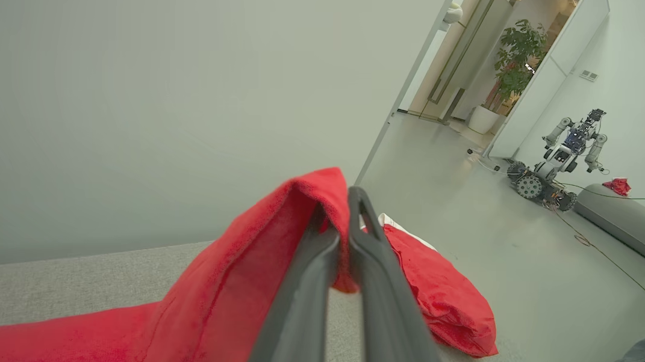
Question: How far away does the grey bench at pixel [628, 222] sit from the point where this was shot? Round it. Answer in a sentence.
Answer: It's roughly 2.2 m from the lens.

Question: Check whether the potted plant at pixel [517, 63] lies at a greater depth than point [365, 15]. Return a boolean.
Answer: True

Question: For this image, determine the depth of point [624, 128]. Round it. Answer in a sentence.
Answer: That's 2.4 m.

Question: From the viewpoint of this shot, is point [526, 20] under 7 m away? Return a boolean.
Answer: True

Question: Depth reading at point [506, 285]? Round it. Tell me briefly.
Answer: About 1.2 m.

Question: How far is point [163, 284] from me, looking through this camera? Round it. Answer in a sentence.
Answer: I'd estimate 0.3 m.

